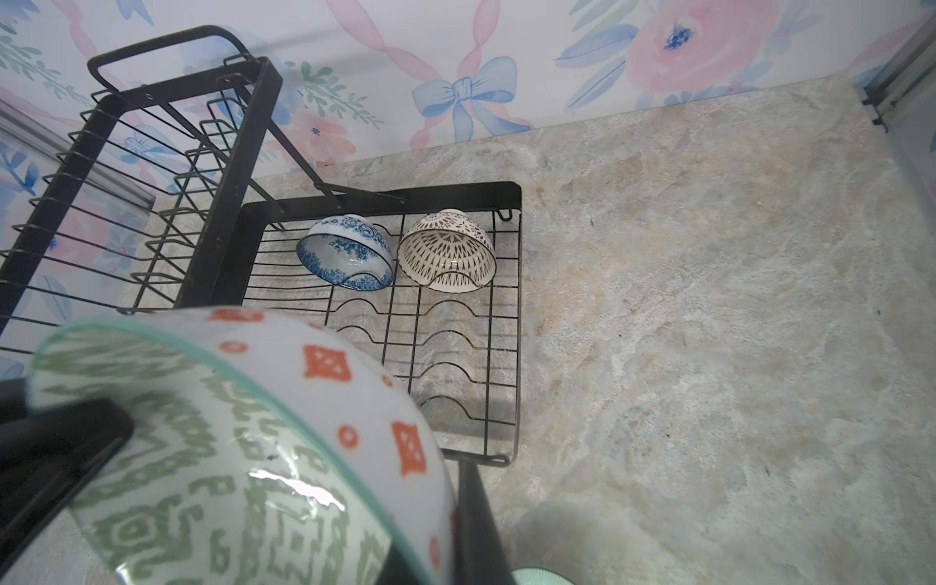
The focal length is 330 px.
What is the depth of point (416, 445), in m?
0.072
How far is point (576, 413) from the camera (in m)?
0.346
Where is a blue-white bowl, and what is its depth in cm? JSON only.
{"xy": [349, 236], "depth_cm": 35.1}
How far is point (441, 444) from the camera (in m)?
0.366
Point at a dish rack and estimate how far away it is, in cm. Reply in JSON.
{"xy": [216, 250], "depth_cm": 22.1}
